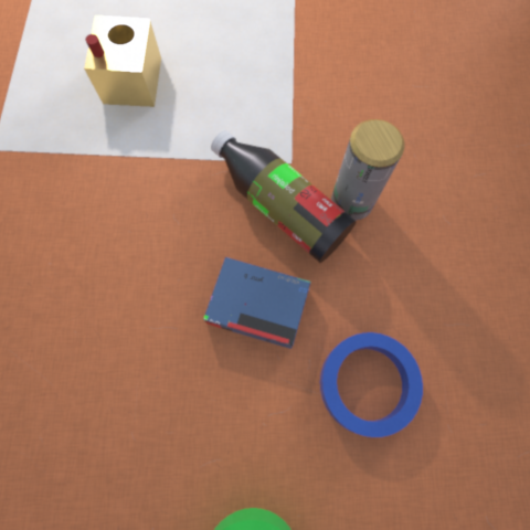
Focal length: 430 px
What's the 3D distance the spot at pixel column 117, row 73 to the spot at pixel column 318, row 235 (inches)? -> 12 inches.
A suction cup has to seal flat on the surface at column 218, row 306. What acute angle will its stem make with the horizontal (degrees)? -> 90 degrees.
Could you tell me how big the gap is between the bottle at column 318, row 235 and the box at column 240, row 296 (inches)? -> 1 inch.
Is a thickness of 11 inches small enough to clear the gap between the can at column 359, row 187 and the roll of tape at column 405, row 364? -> No.
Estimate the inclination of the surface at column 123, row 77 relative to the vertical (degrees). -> 0 degrees.
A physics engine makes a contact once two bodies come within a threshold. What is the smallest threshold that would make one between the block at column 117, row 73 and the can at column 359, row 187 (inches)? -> 10 inches.
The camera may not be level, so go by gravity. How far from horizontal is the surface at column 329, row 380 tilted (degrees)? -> 1 degree.
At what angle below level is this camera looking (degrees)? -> 72 degrees.
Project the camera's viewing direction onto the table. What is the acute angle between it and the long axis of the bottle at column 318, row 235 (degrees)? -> 47 degrees.
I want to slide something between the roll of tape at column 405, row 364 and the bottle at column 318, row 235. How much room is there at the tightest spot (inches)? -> 3 inches.
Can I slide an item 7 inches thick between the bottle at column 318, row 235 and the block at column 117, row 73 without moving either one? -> No.
